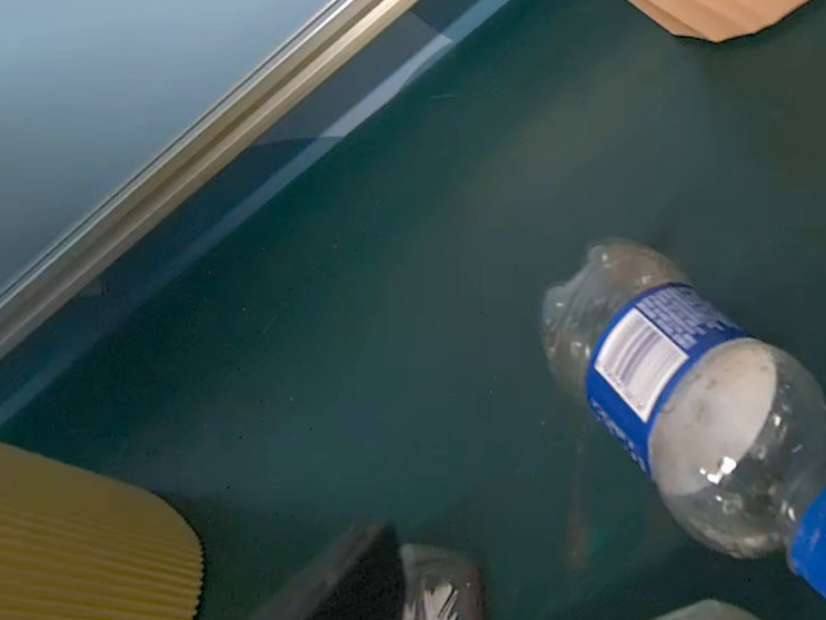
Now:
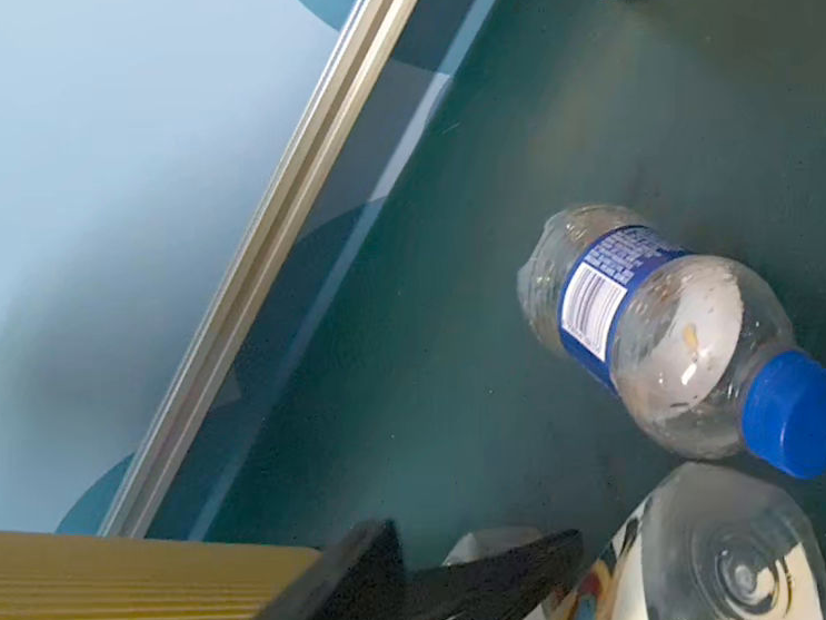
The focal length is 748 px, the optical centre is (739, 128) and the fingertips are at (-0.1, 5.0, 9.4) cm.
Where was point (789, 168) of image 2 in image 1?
out of view
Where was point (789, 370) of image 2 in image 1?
out of view
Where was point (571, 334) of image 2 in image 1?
[606, 378]
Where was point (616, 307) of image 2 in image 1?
[674, 371]
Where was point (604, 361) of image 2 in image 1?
[644, 421]
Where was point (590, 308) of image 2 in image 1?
[640, 361]
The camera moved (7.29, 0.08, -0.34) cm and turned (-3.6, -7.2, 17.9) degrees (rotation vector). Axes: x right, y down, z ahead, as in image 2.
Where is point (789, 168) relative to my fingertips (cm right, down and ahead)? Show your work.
Same point in image 1: out of view, so can't triangulate
Depth by eye ≈ 29.9 cm
Right of the camera = (x - centre x) × depth / focal length = (789 - 739) × 29.9 / 748 = 2.0 cm
Down from the camera = (y - centre y) × depth / focal length = (168 - 128) × 29.9 / 748 = 1.6 cm
Offset = (right, down, depth) - fingertips = (2.0, 1.6, 29.9) - (-0.1, 5.0, 9.4) = (2.1, -3.4, 20.5) cm
Would closing now pinch that exact spot? no
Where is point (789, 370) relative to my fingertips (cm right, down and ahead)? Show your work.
Same point in image 1: out of view, so can't triangulate
Depth by eye ≈ 21.9 cm
Right of the camera ≈ 1.5 cm
Down from the camera ≈ 6.6 cm
Offset = (right, down, depth) - fingertips = (1.5, 6.6, 21.9) - (-0.1, 5.0, 9.4) = (1.6, 1.6, 12.5) cm
Would closing now pinch that exact spot? no
